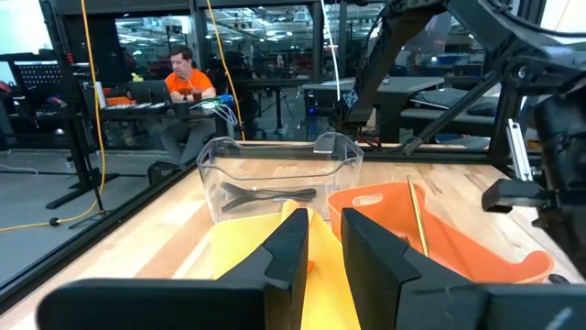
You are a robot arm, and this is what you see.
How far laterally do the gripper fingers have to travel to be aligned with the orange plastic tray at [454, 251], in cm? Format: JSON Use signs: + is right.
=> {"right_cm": 17.7}
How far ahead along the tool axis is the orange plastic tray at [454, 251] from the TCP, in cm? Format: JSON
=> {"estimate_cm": 19.8}
